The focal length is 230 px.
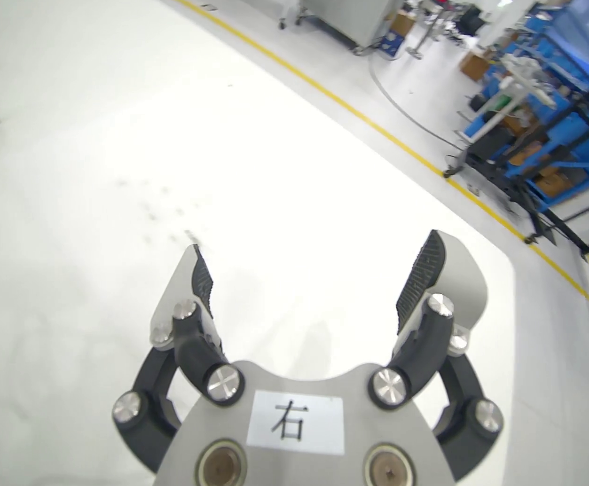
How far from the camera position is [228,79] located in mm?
335

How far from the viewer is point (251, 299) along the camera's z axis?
0.705 ft

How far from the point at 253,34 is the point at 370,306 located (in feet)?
8.844

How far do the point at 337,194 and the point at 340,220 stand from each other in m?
0.041

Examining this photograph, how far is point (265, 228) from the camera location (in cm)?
24.8

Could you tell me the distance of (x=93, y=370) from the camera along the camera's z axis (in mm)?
160

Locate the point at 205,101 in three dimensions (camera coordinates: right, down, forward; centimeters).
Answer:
(-12.3, -19.8, 29.9)

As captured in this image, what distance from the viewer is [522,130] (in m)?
2.172

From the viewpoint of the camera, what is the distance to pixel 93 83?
0.255m

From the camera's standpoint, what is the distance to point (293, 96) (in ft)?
1.217

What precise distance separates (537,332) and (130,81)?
232.4 cm

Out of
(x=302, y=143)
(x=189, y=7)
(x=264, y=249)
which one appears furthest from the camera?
(x=189, y=7)

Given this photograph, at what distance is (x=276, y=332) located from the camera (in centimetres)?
21.0

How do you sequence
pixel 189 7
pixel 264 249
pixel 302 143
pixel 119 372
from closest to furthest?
pixel 119 372 → pixel 264 249 → pixel 302 143 → pixel 189 7

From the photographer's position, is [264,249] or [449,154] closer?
[264,249]

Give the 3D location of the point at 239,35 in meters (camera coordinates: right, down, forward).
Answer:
(-0.499, -1.882, 1.855)

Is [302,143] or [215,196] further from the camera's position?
[302,143]

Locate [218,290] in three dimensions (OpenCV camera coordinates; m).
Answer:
(-0.068, 0.043, 0.209)

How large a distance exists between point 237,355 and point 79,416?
0.117 metres

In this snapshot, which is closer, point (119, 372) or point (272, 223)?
point (119, 372)

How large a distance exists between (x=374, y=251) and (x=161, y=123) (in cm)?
30.9

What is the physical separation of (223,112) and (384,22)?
368.3cm

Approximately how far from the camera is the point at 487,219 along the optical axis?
5.930ft
